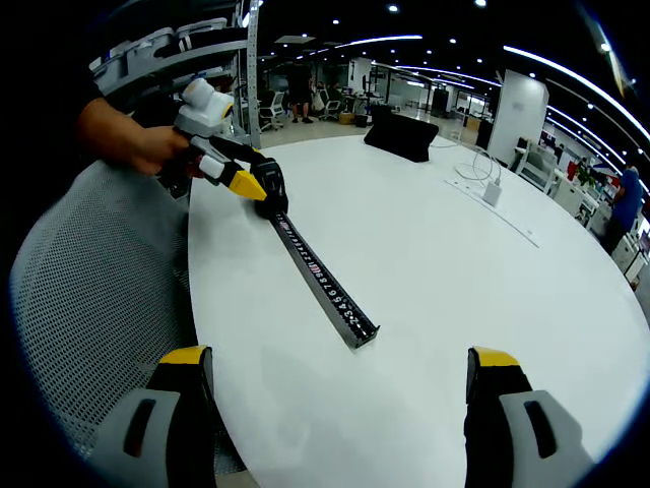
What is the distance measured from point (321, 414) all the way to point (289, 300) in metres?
0.12

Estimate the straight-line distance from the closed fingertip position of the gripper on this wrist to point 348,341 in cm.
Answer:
7.4

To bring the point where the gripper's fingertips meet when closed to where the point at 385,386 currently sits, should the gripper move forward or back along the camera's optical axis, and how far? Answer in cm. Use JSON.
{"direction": "forward", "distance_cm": 3.4}

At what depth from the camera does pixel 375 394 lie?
15.4 cm

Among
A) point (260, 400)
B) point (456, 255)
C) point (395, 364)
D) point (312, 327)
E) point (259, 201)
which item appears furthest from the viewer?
point (259, 201)

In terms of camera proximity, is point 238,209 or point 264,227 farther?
point 238,209

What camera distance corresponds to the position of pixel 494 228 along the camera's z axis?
1.133 ft

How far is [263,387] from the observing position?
0.15 m

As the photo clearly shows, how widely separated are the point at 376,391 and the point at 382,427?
0.115 ft

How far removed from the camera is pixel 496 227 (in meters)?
0.35

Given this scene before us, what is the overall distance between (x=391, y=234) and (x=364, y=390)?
0.22 m

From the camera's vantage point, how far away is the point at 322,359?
0.18 m

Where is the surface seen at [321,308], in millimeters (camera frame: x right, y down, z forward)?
(-12, 62, 220)

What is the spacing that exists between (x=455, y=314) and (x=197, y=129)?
39.7 cm

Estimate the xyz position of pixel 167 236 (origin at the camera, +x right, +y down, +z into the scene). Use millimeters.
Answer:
(-273, -21, 277)

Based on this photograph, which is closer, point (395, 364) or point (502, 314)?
point (395, 364)

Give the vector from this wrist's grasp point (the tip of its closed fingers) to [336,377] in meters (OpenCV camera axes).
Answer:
(-0.001, 0.052, 0.041)

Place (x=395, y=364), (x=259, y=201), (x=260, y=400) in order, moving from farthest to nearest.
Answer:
(x=259, y=201), (x=395, y=364), (x=260, y=400)

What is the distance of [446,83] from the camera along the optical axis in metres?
4.22

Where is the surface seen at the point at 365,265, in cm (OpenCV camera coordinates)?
(3.9, 2.1, 26.6)

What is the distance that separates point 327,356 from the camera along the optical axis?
0.596 ft

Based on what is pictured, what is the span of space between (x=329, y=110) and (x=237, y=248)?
5.33m

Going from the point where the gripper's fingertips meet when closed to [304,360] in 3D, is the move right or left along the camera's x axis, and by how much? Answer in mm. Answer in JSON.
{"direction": "left", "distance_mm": 31}

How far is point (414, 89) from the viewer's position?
449.5cm

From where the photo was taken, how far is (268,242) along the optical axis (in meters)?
0.29

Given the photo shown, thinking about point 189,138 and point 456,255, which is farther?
point 456,255

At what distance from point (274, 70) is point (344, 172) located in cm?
528.0
